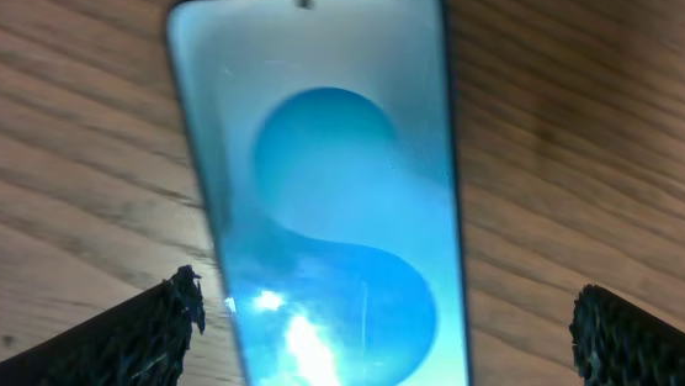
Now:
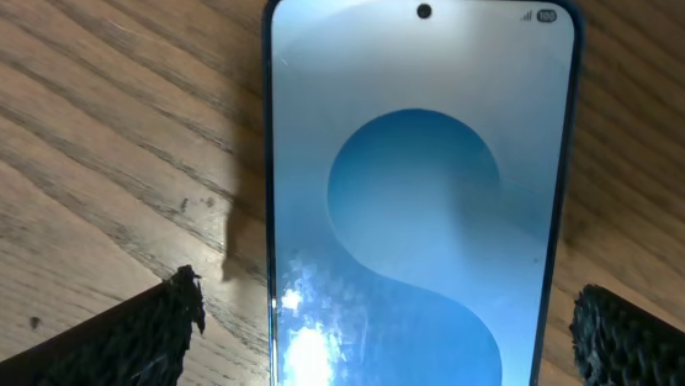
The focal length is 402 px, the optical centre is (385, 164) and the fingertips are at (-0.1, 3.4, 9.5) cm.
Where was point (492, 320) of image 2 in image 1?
[415, 259]
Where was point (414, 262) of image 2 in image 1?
[341, 223]
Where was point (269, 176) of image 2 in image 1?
[198, 169]
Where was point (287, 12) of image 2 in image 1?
[185, 20]
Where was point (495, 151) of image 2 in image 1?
[389, 115]
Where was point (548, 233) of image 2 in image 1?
[449, 179]
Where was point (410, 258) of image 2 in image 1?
[338, 220]
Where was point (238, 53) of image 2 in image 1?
[149, 63]
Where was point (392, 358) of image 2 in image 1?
[343, 313]
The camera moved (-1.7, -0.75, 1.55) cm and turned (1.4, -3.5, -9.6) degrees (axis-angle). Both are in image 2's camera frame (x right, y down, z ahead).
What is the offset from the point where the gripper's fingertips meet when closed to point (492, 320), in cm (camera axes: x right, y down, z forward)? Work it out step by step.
Same point in image 1: (415, 259)
Lens distortion: small
Corrected for the turn = (415, 259) rotated by (-1.4, 3.5, 9.6) degrees = (423, 276)
Shift in x = 423 - 492 = -69 px
Pixels from centre = 423 - 385 = 38 px
Depth = (focal length * move right - pixels from centre * move ahead) / shift = (402 * (-1.7) - 38 * 1.55) / (-69) = (-683.4 - 58.9) / (-69) = -742.3 / (-69) = 10.8 cm
Right of the camera = (x - centre x) * depth / focal length = (492 - 385) * 10.8 / 402 = 2.9 cm
Down from the camera = (y - centre y) * depth / focal length = (320 - 164) * 10.8 / 402 = 4.2 cm
Offset = (right, down, depth) - fingertips = (2.9, 4.2, 10.8) - (-0.1, 3.4, 9.5) = (3.0, 0.8, 1.3) cm
Would the fingertips close on that exact spot? maybe
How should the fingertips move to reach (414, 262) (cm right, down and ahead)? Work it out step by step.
Same point in image 1: (341, 223)
Lens distortion: small
Corrected for the turn = (341, 223) rotated by (-1.4, 3.5, 9.6) degrees = (355, 227)
Shift in x = 355 - 414 = -59 px
Pixels from centre = 355 - 385 = -30 px
Depth = (focal length * move right - pixels from centre * move ahead) / shift = (402 * (-1.7) - (-30) * 1.55) / (-59) = (-683.4 - (-46.5)) / (-59) = -636.9 / (-59) = 10.8 cm
Right of the camera = (x - centre x) * depth / focal length = (414 - 385) * 10.8 / 402 = 0.8 cm
Down from the camera = (y - centre y) * depth / focal length = (262 - 164) * 10.8 / 402 = 2.6 cm
Offset = (right, down, depth) - fingertips = (0.8, 2.6, 10.8) - (-0.1, 3.4, 9.5) = (0.9, -0.8, 1.3) cm
Would the fingertips close on that exact spot? maybe
